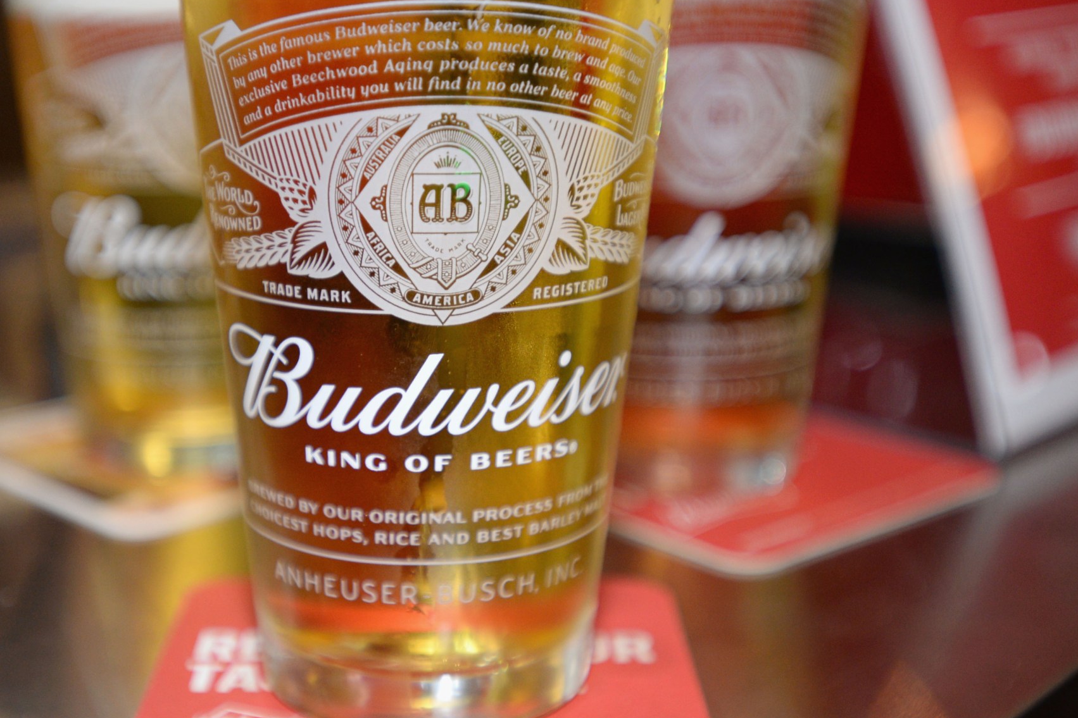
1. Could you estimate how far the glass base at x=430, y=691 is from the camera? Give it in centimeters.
32.7 cm
